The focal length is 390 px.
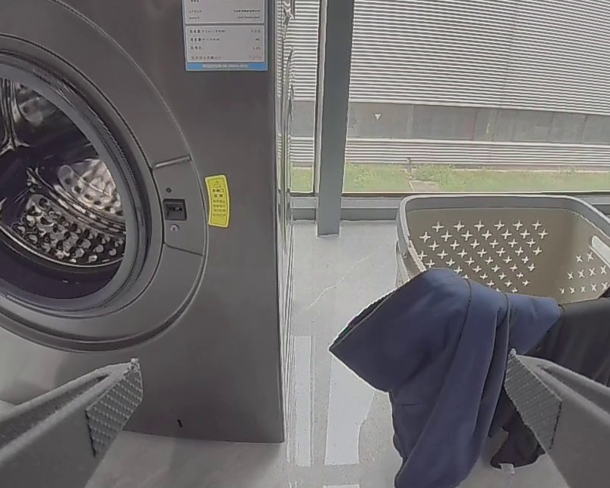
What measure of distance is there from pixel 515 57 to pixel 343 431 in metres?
1.10

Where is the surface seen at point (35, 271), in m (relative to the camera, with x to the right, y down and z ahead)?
(-0.384, 0.051, 0.501)

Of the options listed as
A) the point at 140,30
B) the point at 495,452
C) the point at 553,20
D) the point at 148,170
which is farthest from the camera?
the point at 553,20

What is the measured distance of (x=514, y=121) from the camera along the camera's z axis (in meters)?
1.13

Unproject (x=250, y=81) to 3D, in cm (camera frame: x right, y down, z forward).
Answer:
(-4.5, -12.9, 29.3)

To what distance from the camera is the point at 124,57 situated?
0.28 m

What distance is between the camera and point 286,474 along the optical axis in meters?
0.61

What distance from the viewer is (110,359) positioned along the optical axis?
0.51 metres

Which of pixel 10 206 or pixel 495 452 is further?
pixel 495 452

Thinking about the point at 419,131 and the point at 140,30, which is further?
the point at 419,131

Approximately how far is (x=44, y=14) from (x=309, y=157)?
0.90 m

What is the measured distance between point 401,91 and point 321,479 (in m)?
0.99

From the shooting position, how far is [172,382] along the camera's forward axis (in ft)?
1.76

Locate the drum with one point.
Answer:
[38, 173]

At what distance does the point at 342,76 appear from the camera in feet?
2.95

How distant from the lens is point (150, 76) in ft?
0.96

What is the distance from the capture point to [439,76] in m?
1.04

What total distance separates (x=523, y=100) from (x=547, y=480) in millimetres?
1047
